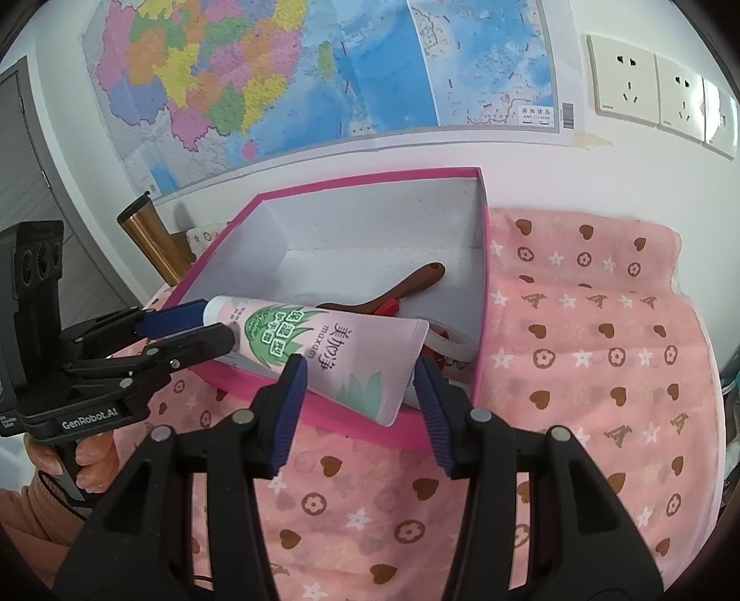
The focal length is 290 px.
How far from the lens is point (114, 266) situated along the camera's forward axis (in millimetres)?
1057

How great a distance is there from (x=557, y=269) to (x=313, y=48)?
1.232 feet

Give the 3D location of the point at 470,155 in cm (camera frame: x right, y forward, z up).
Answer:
(12.1, 26.8, 14.7)

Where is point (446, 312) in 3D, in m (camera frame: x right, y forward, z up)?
(0.086, 0.270, -0.022)

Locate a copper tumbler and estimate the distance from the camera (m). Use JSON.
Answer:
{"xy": [153, 241], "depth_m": 0.441}

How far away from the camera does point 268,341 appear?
0.145m

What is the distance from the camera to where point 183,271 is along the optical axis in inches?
20.24

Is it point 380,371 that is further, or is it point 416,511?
point 416,511

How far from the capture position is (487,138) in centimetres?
24.6

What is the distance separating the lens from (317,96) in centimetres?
27.7

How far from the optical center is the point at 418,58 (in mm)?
208

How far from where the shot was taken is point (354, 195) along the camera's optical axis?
0.321 meters

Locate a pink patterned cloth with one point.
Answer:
(601, 370)

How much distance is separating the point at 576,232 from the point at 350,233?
0.282 m

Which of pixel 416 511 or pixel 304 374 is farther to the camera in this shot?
pixel 416 511

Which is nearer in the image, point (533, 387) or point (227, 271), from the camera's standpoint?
point (533, 387)

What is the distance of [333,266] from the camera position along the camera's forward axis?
0.373 m

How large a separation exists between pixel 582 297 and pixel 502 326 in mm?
106

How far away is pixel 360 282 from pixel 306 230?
4.67 inches
